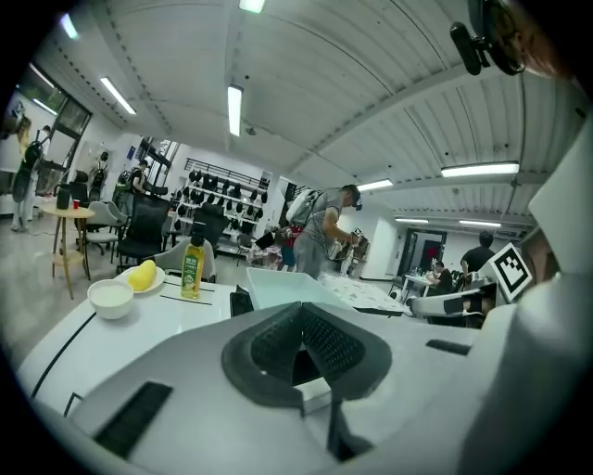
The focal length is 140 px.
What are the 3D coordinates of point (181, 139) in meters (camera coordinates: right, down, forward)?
(-3.200, -2.631, 2.730)

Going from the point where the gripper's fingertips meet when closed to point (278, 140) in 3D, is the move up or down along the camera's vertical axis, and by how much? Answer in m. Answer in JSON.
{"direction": "up", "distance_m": 2.038}

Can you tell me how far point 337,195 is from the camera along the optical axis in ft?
3.912

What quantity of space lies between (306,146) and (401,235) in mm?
4604

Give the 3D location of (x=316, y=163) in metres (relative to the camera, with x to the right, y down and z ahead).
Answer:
(0.453, -1.743, 3.179)

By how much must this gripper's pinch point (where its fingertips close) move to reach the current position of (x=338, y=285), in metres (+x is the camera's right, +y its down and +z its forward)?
(0.352, 0.387, 1.060)

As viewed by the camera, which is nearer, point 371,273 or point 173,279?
point 173,279

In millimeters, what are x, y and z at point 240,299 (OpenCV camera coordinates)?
(-113, 126, 250)

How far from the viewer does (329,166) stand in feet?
10.272

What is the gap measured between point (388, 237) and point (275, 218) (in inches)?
167.55

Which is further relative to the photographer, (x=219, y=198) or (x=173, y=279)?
(x=219, y=198)

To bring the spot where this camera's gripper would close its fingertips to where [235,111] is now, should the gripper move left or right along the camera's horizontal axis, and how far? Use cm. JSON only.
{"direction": "left", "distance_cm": 87.4}

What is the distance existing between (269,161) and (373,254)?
4338 millimetres

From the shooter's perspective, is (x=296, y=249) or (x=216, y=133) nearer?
(x=296, y=249)

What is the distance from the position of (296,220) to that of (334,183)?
3221 mm

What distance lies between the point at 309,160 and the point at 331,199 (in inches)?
89.62

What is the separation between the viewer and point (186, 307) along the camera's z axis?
0.821 ft

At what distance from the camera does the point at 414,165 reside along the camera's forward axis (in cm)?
201.2

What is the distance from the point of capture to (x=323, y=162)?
119.34 inches

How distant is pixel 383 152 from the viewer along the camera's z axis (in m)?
2.069

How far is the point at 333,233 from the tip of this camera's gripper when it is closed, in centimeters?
100.9

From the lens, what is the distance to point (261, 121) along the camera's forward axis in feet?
6.924

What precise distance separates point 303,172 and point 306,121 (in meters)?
1.906

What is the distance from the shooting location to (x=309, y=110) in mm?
1671

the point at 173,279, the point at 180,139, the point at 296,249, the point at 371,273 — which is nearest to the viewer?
the point at 173,279

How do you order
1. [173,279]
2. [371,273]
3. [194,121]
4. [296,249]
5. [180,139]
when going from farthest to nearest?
[371,273] → [180,139] → [194,121] → [296,249] → [173,279]

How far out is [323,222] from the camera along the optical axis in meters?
1.119
